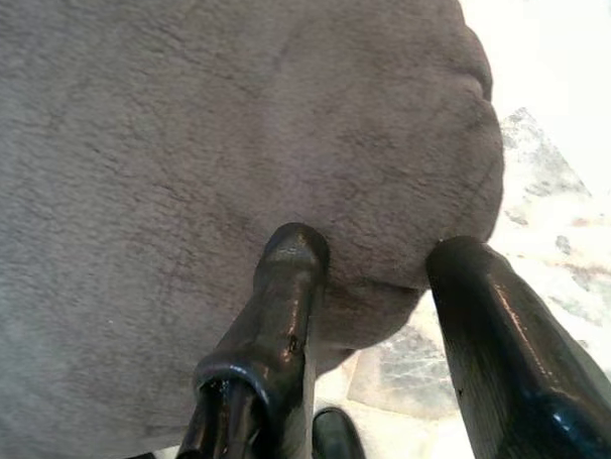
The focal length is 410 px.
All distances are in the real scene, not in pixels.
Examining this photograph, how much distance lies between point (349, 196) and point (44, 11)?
80mm

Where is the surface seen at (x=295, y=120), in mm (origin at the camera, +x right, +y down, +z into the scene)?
(-2, -28, 103)

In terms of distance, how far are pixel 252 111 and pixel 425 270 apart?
0.192 feet

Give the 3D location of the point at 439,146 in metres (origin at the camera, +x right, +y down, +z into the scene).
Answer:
(0.034, -0.021, 0.103)

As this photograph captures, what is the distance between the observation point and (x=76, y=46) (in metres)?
0.09

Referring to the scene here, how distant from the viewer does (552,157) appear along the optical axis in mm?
641

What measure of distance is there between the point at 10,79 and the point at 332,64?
75 millimetres

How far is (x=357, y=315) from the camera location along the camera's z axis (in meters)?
0.11

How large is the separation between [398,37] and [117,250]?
0.09 meters

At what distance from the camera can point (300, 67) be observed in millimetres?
101

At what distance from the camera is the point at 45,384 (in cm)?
11.3

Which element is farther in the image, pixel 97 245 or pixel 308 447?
pixel 97 245

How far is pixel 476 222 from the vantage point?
0.342 feet

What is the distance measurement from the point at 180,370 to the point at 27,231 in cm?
5.3

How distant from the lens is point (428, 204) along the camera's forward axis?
0.10 metres

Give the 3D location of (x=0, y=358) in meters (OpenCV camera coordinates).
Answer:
(-0.083, 0.035, 0.111)

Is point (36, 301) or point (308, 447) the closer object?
point (308, 447)

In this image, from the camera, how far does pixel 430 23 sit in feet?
0.35

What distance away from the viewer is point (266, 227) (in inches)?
4.08

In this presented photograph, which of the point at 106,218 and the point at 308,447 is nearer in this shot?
the point at 308,447

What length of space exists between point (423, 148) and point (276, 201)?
4.0 cm
